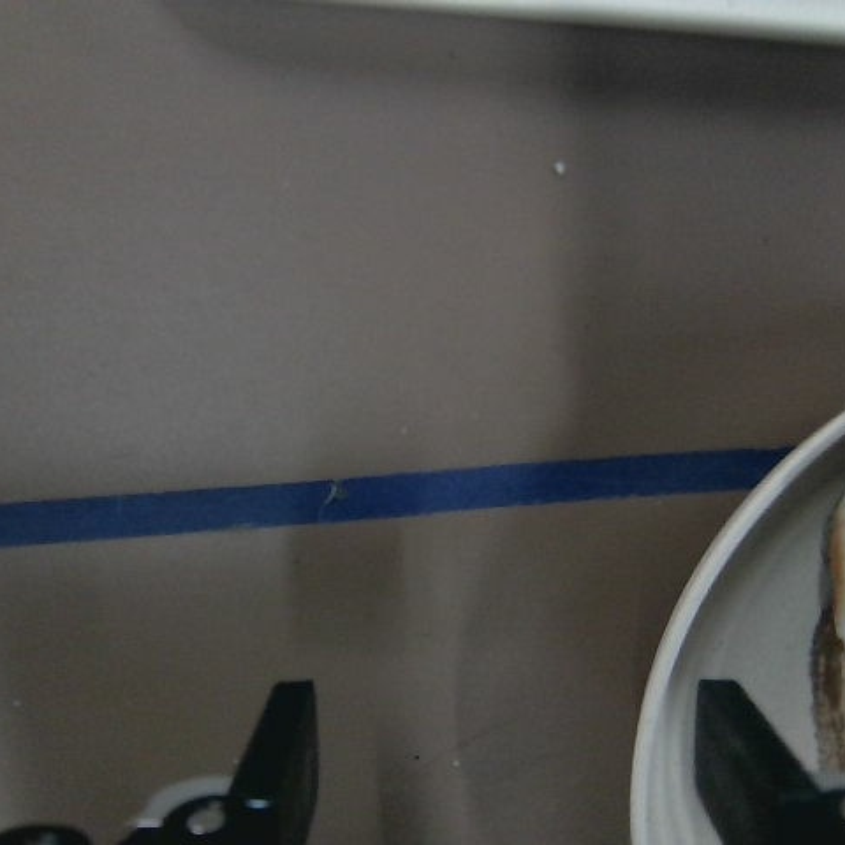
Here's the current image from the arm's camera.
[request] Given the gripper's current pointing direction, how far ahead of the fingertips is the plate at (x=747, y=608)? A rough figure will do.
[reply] 28mm
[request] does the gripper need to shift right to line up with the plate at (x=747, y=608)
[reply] Yes
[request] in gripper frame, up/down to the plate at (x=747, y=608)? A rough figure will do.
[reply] 13mm up
